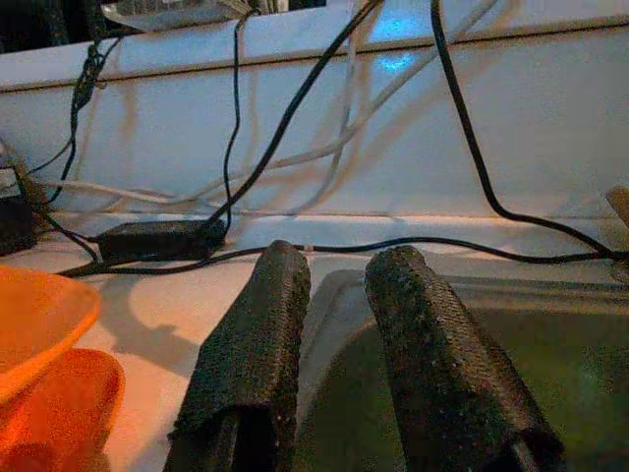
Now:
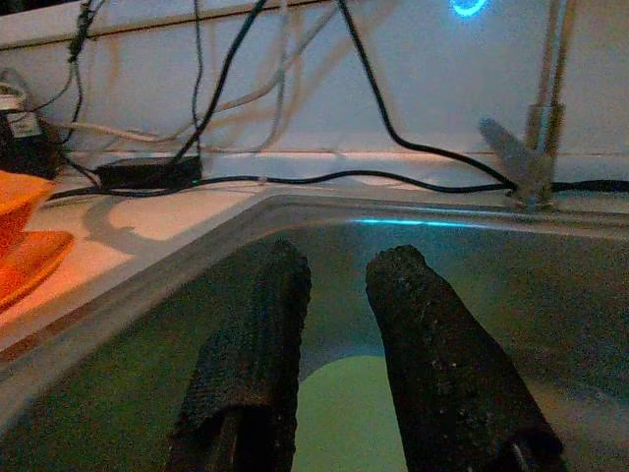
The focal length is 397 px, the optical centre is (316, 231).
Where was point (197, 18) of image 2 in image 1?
[236, 64]
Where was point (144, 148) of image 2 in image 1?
[152, 209]
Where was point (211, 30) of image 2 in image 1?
[254, 79]
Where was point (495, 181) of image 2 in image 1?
[592, 250]
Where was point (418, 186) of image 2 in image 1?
[494, 254]
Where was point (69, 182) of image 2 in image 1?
[55, 250]
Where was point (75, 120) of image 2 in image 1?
[64, 176]
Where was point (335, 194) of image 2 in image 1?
hidden
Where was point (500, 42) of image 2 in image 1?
[603, 102]
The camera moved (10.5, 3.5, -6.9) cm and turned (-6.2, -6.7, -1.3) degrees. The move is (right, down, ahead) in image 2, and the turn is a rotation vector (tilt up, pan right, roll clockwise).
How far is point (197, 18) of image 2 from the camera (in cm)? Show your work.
In image 1: (236, 64)
Lens distortion: small
Corrected for the turn = (236, 64) rotated by (6.2, 6.7, 1.3) degrees = (285, 13)
Shift in x = 285 - 197 = 88 px
Pixels from centre = 285 - 316 = -31 px
Depth = (focal length * move right - pixels from centre * move ahead) / shift = (397 * 10.5 - (-31) * (-6.9)) / 88 = (4168.5 - 213.9) / 88 = 3954.6 / 88 = 44.9 cm
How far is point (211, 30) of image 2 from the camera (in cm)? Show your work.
In image 1: (254, 79)
Lens distortion: small
Corrected for the turn = (254, 79) rotated by (6.2, 6.7, 1.3) degrees = (303, 29)
Shift in x = 303 - 211 = 92 px
Pixels from centre = 303 - 316 = -13 px
Depth = (focal length * move right - pixels from centre * move ahead) / shift = (397 * 10.5 - (-13) * (-6.9)) / 92 = (4168.5 - 89.7) / 92 = 4078.8 / 92 = 44.3 cm
